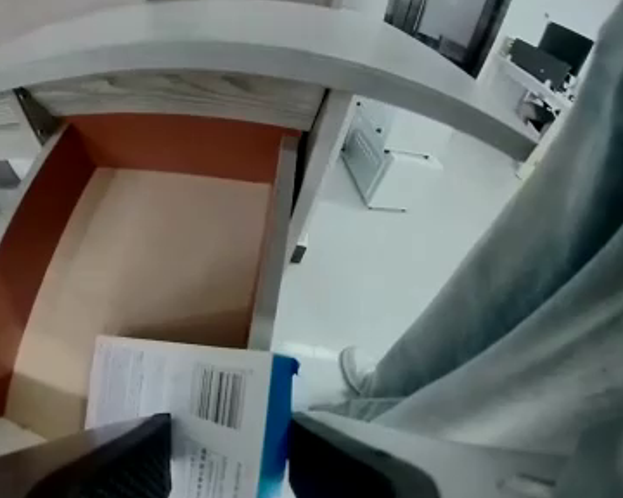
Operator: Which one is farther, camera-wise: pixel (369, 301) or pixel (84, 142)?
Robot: pixel (369, 301)
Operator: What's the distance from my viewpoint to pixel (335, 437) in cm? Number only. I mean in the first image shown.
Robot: 6.5
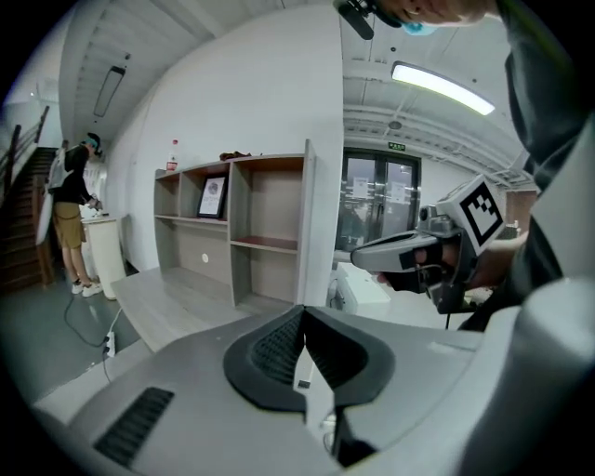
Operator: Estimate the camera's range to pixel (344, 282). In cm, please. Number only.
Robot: 133.2
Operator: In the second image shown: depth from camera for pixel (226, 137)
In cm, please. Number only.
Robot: 56.0
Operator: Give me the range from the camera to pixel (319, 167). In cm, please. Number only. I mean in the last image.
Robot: 48.8
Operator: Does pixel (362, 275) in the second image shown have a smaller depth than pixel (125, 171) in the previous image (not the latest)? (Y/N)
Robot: N
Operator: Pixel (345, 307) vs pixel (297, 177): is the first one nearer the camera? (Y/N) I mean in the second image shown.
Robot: N
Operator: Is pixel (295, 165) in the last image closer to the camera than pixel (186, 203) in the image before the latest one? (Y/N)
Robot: N
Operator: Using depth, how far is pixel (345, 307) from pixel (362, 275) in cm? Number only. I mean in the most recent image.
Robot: 36.6
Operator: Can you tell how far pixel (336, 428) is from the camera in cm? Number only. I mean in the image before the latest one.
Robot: 7.2
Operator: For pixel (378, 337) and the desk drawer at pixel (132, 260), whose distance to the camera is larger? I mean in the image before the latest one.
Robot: pixel (378, 337)
